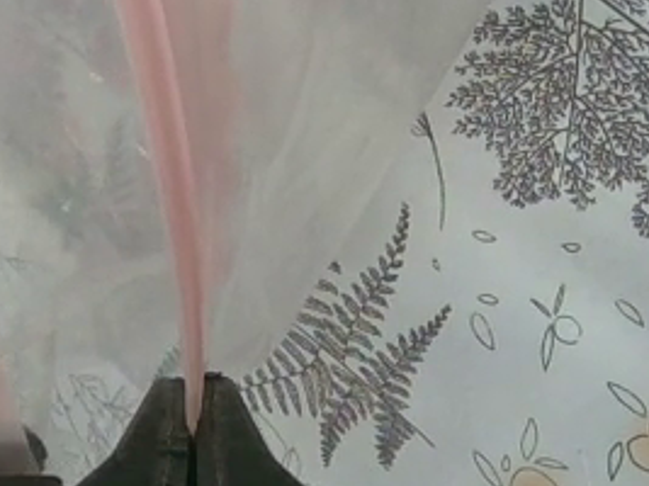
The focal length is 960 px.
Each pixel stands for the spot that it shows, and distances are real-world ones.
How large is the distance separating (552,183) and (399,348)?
5.9 cm

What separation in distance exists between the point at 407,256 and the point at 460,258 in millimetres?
15

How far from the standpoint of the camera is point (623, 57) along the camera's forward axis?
0.22 meters

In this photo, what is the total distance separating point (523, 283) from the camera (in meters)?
0.24

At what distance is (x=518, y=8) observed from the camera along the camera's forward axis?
230mm

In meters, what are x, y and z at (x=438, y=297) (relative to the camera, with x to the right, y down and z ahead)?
(0.028, 0.014, 0.248)

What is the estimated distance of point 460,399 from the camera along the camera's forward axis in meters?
0.25

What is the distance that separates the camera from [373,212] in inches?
10.06

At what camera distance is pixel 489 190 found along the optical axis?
238mm

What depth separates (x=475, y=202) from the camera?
0.24 m

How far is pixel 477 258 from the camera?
0.793 ft

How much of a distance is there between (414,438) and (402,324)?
0.03 meters

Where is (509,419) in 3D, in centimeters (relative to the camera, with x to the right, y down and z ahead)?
(4.5, 4.4, 24.1)

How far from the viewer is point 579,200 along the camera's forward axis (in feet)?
0.74

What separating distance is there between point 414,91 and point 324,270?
0.175 feet

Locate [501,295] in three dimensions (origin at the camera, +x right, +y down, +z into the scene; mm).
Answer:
(42, 13, 239)
